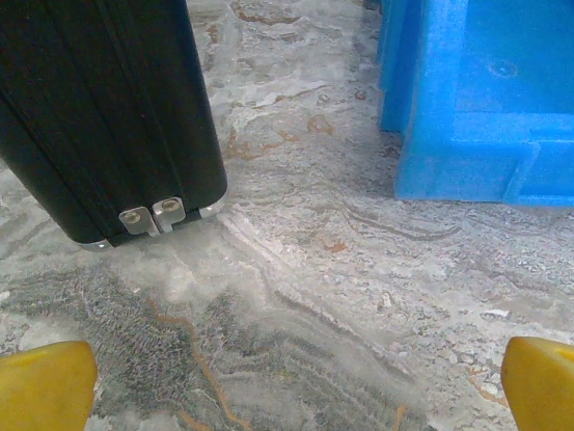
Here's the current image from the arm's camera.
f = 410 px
Q: If the black case at column 79, row 81 is the reference, is the blue bin at column 498, row 48 farther from the camera or closer?
A: farther
Q: Would a person carrying the blue bin at column 498, row 48 over to the black case at column 79, row 81 have to move it toward the right or the left side of the photo?
A: left
Q: Considering only down and up in the image, which one backs the gripper off from the blue bin at column 498, row 48?
A: down
Q: Should the gripper go up or down in the frame to retreat from the black case at column 79, row 81?
A: down
